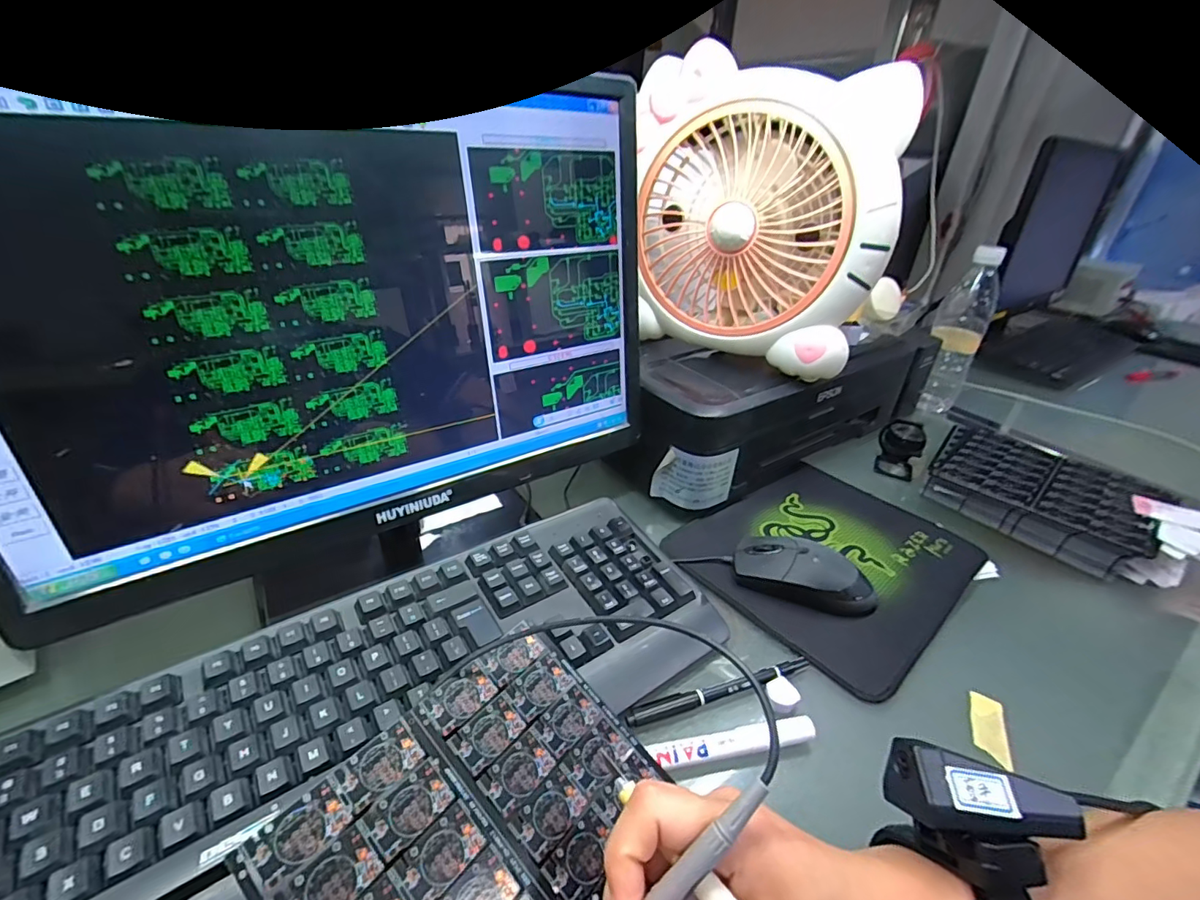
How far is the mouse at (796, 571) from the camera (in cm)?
43.4
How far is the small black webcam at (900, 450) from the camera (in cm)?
62.5
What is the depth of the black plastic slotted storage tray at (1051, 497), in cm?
57.0
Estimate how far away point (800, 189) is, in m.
0.436
